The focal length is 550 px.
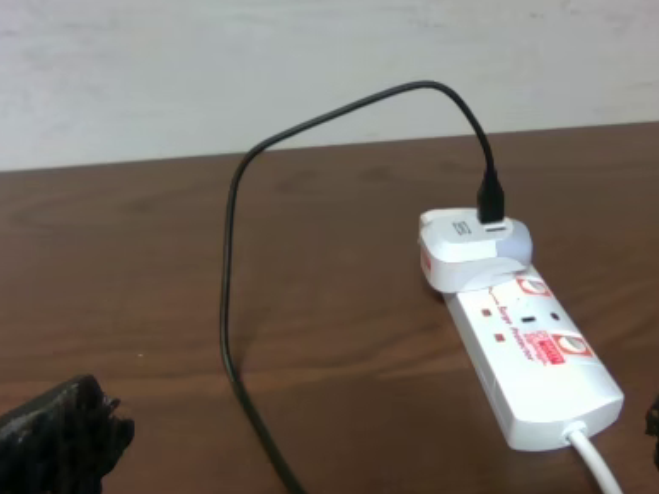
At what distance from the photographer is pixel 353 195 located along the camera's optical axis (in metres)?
0.509

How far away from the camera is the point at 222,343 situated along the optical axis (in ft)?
1.144

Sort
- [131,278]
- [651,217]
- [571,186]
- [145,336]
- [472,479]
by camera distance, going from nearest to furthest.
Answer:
[472,479], [145,336], [131,278], [651,217], [571,186]

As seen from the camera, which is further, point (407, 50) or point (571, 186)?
point (407, 50)

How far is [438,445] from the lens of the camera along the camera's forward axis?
0.278 meters

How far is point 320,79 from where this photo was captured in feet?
1.883

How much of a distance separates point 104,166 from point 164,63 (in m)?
0.128

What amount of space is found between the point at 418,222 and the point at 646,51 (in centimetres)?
37.1

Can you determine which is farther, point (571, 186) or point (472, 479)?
point (571, 186)

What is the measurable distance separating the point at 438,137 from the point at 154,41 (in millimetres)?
314

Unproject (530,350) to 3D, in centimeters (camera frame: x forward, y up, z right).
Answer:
(29.8, -5.7, 11.1)

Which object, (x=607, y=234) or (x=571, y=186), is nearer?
(x=607, y=234)

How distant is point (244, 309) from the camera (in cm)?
38.4

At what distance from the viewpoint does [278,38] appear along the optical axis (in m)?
0.548

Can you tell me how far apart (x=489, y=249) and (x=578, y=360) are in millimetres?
85

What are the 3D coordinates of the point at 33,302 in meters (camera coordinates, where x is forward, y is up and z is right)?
(0.407, -0.038, -0.207)

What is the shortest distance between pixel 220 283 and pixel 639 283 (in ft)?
0.987

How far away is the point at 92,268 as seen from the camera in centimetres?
43.6

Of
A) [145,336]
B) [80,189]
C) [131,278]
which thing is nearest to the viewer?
[145,336]

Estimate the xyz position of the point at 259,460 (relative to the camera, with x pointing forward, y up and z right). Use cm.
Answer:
(28.0, -10.5, -3.4)

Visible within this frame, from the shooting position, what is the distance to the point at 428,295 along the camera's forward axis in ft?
1.247

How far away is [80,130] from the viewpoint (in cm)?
58.1

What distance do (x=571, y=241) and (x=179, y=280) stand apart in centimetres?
30.5
